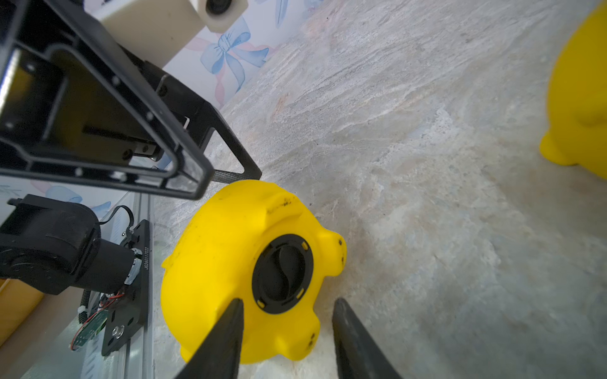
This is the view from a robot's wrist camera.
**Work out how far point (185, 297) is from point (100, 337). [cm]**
31.7 cm

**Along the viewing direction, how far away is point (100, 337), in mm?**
295 mm

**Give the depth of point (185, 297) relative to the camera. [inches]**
4.2 in

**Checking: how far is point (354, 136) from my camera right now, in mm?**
235 mm

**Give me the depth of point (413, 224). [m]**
0.160 m

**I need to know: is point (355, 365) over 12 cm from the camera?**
No

